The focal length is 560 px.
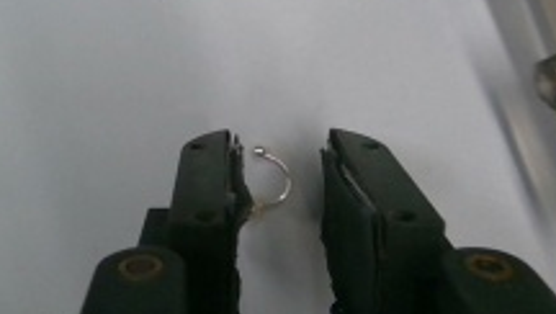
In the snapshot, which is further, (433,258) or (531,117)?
(531,117)

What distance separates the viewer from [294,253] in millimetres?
120

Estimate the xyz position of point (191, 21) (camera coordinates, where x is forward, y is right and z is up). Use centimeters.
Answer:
(12.3, -1.9, 3.0)

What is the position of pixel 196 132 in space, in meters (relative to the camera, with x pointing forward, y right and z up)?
(0.121, -0.018, 0.005)

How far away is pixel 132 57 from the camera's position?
0.12 metres

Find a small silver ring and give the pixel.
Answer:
(276,181)

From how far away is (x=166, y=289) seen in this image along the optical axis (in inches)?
2.46

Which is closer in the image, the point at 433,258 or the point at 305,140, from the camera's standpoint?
the point at 433,258

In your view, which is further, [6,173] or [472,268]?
[6,173]

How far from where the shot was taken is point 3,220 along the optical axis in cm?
12.2

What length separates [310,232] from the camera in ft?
0.39

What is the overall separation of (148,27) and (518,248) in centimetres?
9.2

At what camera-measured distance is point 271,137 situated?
12.1 cm

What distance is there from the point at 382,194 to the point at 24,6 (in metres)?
0.09

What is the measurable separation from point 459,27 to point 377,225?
0.213 ft

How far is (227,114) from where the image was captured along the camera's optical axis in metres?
0.12

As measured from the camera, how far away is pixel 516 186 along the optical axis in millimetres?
120

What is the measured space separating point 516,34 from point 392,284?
73mm
